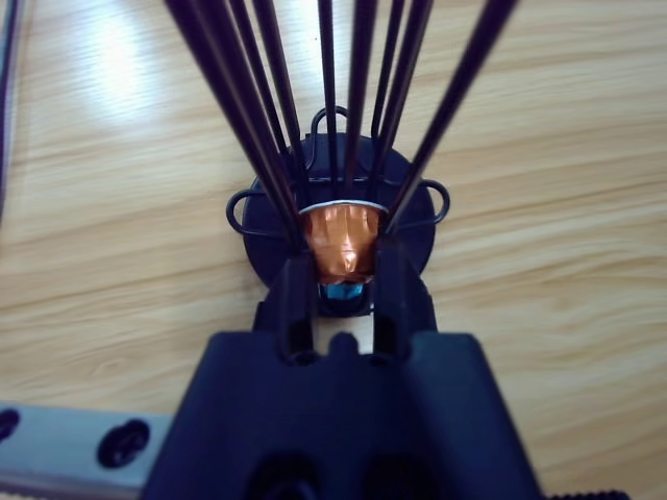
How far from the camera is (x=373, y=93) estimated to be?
8.07 inches

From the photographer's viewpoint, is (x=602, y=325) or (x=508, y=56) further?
(x=508, y=56)

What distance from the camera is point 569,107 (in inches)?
8.07

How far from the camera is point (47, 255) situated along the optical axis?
0.580 feet

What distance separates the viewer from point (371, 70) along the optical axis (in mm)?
209

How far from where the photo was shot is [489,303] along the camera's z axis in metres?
0.179

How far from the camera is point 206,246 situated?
181mm

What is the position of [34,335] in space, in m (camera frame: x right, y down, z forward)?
(-0.171, 0.040, 0.168)

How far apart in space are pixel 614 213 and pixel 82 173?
1.085 feet

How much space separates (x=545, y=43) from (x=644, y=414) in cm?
24.8

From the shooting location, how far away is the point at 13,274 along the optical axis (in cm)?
17.4

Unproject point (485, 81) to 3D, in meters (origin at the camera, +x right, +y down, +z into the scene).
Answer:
(0.096, -0.123, 0.207)

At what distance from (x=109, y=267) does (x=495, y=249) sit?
22.5 cm

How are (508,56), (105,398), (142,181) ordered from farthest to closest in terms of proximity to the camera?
(508,56), (142,181), (105,398)

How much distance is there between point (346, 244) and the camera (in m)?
0.104

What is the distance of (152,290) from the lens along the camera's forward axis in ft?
0.574

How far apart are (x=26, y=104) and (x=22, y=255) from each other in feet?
0.345

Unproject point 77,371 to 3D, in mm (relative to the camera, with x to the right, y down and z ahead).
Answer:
(-143, 58, 165)

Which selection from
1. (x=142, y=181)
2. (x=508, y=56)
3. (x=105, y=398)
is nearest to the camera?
(x=105, y=398)

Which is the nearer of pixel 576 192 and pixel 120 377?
pixel 120 377

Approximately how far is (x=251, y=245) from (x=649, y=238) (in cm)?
24.4

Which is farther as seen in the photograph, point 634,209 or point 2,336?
point 634,209

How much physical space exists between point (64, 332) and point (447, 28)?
309mm
